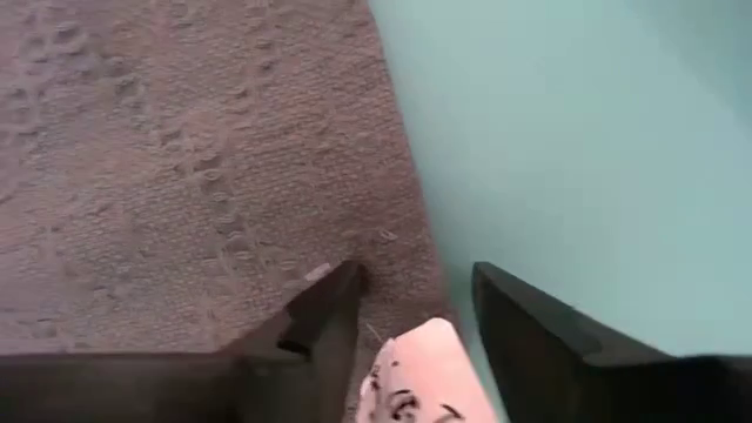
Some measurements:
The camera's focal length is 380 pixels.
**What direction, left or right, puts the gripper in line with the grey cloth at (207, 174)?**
left

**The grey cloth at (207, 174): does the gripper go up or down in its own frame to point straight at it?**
up

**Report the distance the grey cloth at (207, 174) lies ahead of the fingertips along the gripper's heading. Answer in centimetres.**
2.5 centimetres

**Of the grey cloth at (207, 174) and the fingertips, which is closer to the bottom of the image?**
the fingertips

